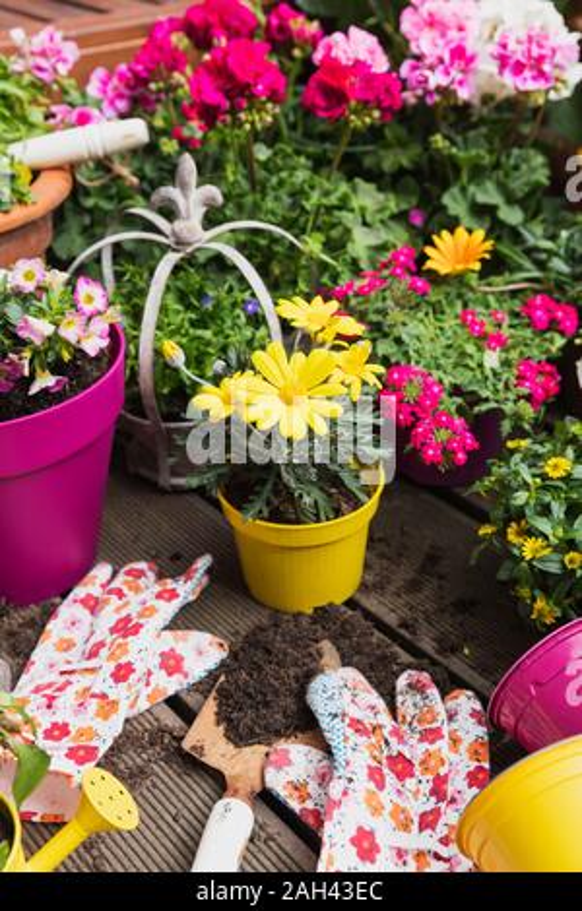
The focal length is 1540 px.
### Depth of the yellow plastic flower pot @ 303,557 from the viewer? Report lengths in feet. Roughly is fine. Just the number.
4

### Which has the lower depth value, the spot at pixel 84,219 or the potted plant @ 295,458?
potted plant @ 295,458

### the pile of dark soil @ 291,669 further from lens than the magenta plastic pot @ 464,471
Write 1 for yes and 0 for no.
0

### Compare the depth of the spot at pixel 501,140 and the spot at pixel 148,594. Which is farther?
spot at pixel 501,140

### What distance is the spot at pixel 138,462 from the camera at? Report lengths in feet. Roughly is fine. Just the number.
5

